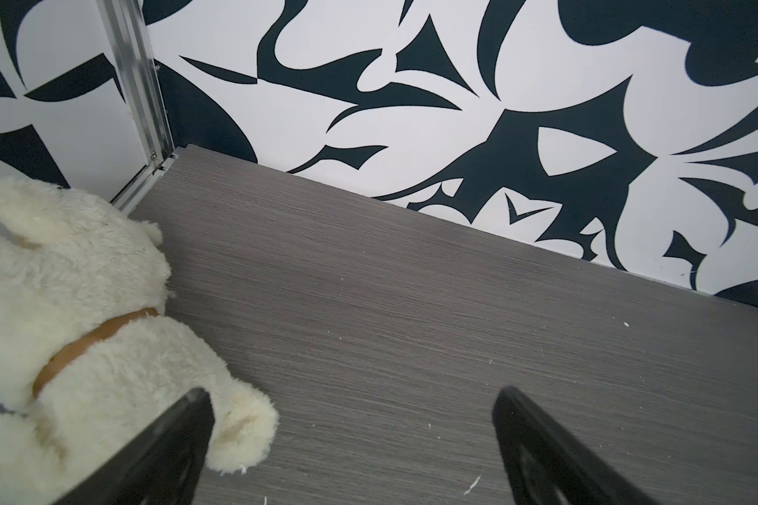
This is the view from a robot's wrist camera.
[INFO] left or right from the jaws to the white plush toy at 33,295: left
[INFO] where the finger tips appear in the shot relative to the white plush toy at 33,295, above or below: below
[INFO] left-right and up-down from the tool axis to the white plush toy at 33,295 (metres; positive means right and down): -0.200, 0.029
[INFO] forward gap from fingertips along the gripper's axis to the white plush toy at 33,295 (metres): 0.092
